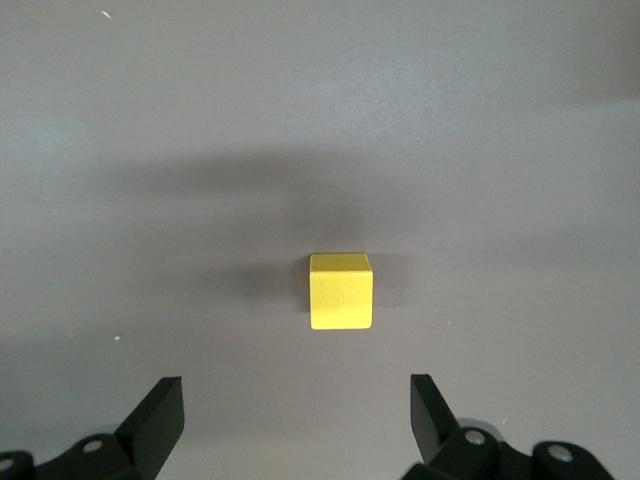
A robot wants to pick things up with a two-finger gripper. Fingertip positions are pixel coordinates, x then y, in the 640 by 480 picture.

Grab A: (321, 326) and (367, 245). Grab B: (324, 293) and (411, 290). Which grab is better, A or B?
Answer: A

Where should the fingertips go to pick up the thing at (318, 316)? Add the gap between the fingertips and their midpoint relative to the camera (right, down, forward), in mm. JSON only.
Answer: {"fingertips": [[298, 286], [379, 285]], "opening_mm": 71, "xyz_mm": [14, 39, 343]}

